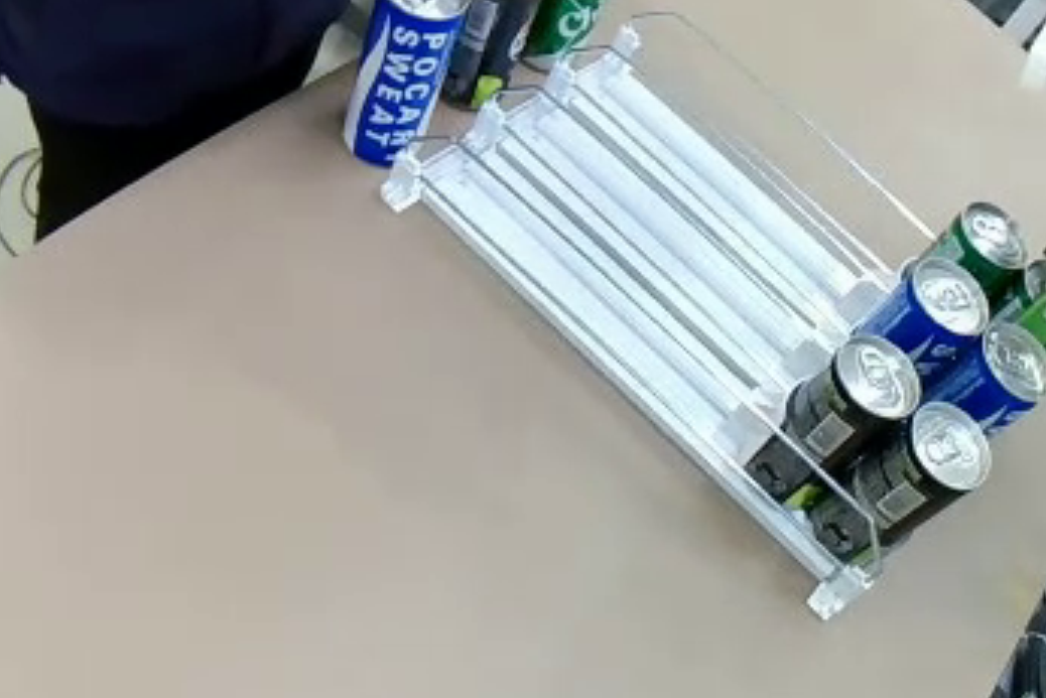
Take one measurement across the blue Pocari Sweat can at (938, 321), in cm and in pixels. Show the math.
Actual size ≈ 5.3 cm
Opposite edges: (896, 289), (971, 346)
Size in pixels = √((971 − 896)² + (346 − 289)²) = 94 px
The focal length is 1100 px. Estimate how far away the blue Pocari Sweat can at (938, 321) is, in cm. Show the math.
Depth = focal length × actual size / size in pixels = 1100 × 5.3 / 94 = 62.0 cm
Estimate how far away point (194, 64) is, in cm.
73.3
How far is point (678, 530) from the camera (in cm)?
63.0
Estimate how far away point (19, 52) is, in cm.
68.2
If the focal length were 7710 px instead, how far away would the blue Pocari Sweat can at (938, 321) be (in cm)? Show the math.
Depth = focal length × actual size / size in pixels = 7710 × 5.3 / 94 = 434.7 cm
